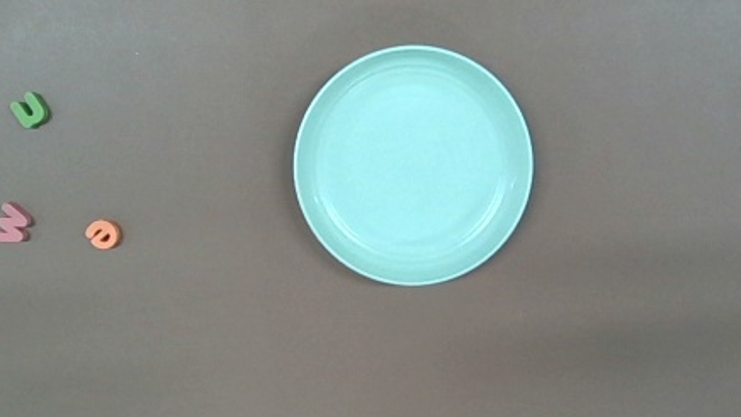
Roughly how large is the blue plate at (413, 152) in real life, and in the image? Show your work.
Physical size ≈ 19.7 cm
Opposite edges: (413, 46), (413, 285)
Size in the image = 285 - 46 = 239 px
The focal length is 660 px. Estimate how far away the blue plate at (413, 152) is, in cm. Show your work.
Depth = focal length × physical size / size in the image = 660 × 19.7 / 239 = 54.4 cm
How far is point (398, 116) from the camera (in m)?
0.551
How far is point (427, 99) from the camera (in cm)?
54.8
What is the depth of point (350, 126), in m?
0.552
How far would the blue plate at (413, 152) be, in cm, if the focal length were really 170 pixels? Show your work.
Depth = focal length × physical size / size in the image = 170 × 19.7 / 239 = 14.0 cm
